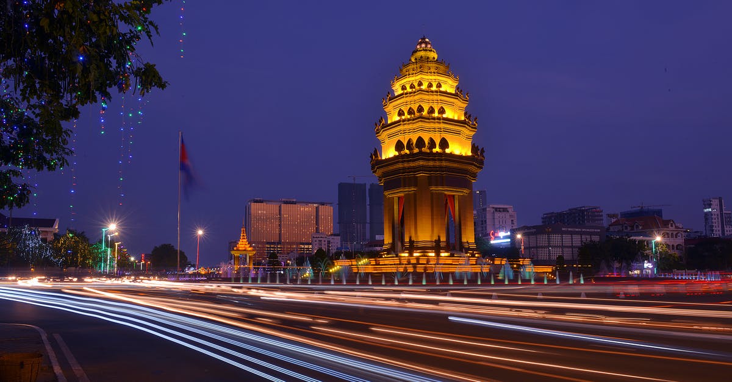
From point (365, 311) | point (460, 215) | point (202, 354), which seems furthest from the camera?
point (460, 215)

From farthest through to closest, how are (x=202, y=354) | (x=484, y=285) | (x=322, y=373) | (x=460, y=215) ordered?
(x=460, y=215) > (x=484, y=285) > (x=202, y=354) > (x=322, y=373)

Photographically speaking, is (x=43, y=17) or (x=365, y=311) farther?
(x=365, y=311)

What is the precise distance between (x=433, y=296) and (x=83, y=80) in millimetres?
23440

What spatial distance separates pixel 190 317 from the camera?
20828 mm

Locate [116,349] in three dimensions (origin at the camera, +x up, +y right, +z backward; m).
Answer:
(-3.82, -6.02, -13.97)

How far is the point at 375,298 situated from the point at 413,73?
4355cm

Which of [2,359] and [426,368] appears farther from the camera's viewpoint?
[426,368]

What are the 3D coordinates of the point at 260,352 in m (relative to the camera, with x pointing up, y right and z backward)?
(-3.59, -2.35, -12.87)

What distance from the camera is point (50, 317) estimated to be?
21.9m

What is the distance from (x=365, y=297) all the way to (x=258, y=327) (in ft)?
47.9

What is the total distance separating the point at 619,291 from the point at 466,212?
31.7 metres

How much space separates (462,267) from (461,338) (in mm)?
46366

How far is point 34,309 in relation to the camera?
84.6 feet

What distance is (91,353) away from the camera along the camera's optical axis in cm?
1341

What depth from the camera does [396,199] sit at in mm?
68375

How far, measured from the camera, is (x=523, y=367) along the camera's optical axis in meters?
10.9

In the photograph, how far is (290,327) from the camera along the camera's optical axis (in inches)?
696

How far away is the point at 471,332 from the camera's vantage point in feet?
53.2

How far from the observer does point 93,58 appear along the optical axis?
28.9 feet

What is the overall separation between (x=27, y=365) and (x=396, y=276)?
48758 millimetres

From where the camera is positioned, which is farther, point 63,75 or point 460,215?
point 460,215

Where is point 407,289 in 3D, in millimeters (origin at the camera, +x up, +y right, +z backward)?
(-6623, 2759, -38875)
